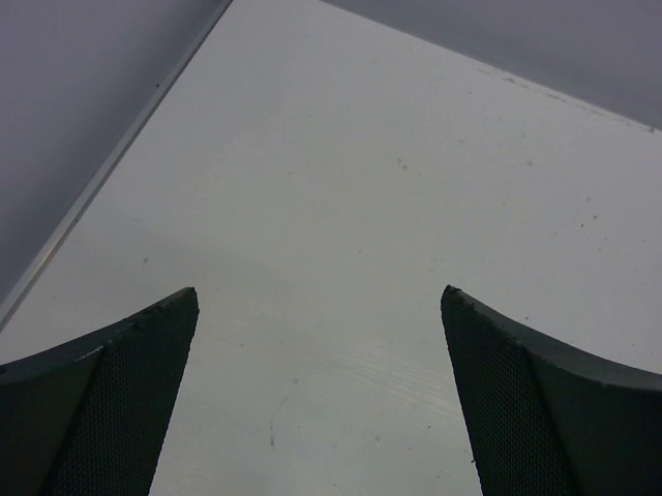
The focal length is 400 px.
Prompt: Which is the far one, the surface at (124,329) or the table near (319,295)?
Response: table near (319,295)

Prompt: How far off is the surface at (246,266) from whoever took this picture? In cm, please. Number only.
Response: 41.9

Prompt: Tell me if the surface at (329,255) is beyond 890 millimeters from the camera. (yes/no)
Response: no

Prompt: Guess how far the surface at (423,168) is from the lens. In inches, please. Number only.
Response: 20.0

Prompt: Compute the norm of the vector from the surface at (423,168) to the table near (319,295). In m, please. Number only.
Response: 0.215

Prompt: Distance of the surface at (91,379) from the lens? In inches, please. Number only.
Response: 3.4

